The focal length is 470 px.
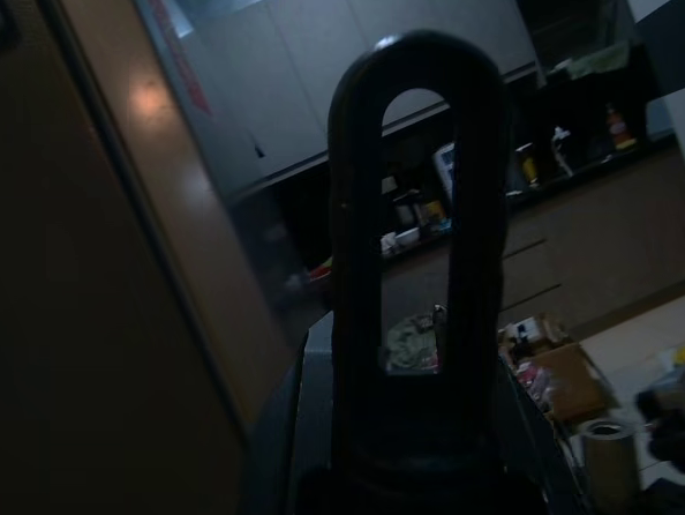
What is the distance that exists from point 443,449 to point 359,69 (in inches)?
2.15

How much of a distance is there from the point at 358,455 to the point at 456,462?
0.046 feet

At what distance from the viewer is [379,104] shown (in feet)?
0.207

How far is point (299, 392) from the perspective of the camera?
0.076 metres

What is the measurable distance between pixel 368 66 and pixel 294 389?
5.0 centimetres

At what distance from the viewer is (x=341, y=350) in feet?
0.217

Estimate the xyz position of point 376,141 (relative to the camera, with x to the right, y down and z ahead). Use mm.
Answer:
(5, -16, 64)

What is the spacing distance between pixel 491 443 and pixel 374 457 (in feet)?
0.057

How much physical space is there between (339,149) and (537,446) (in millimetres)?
51

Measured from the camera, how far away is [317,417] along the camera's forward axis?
7.2 cm

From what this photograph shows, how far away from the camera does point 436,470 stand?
0.067 meters

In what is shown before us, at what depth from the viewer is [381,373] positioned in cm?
6.7

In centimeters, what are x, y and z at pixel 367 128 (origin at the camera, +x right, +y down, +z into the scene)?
(0.3, -1.7, 6.3)

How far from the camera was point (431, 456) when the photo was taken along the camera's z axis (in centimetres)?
6.8

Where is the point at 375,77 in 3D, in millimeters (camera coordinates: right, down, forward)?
(4, -24, 62)

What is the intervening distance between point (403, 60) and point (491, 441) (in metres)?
0.055

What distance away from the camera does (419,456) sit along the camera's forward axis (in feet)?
0.223

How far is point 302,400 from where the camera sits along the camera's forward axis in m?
0.074
